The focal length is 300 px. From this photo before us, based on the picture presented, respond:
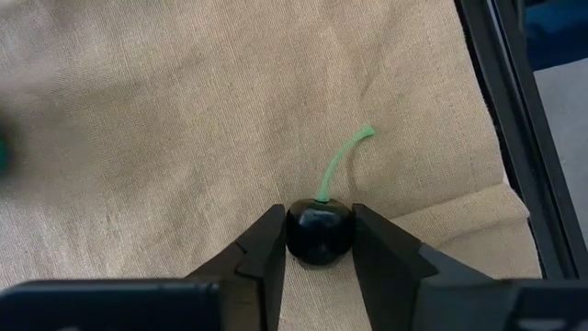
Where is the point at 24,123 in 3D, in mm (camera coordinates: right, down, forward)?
(-97, -16, 106)

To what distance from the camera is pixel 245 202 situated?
0.359ft

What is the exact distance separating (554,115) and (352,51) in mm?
82

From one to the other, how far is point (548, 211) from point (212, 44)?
14.3cm

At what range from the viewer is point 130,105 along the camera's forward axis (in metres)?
0.107

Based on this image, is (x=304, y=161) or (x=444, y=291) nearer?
(x=444, y=291)

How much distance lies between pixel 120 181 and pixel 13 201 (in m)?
0.039

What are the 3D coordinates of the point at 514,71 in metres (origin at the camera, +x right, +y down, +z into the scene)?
(0.083, -0.037, 0.112)

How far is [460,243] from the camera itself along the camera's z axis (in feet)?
0.373

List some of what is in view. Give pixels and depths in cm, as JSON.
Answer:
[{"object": "dark cherry", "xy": [320, 233], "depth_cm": 9.7}]

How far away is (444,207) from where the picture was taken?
11.3cm

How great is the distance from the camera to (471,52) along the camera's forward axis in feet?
0.370

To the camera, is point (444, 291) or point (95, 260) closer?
point (444, 291)

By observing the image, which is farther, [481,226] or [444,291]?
[481,226]

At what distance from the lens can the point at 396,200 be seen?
0.112 m

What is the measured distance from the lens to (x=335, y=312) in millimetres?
112

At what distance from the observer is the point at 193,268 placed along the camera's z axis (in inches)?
4.31

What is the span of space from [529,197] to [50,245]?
18.1 centimetres
